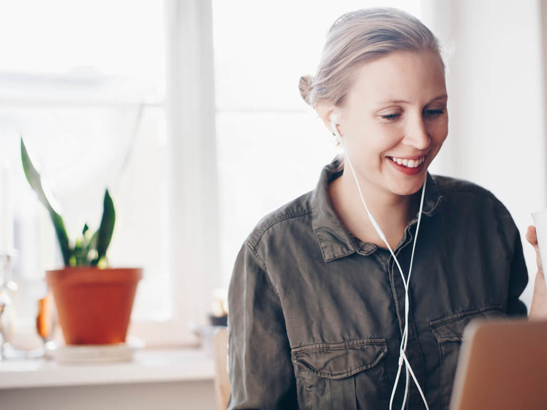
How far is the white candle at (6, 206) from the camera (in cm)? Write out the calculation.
Edge pixels: (7, 168), (7, 256)
Physical span ≈ 22.1 cm
Span in pixels = 256 − 168 = 88 px
Focal length ≈ 680 px
Depth = focal length × physical span ÷ span in pixels = 680 × 22.1 ÷ 88 = 170.8 cm
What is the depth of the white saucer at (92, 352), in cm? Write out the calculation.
Edge pixels: (52, 354), (143, 347)
Physical span ≈ 21.2 cm
Span in pixels = √((143 − 52)² + (354 − 347)²) = 91 px
Depth = focal length × physical span ÷ span in pixels = 680 × 21.2 ÷ 91 = 158.4 cm
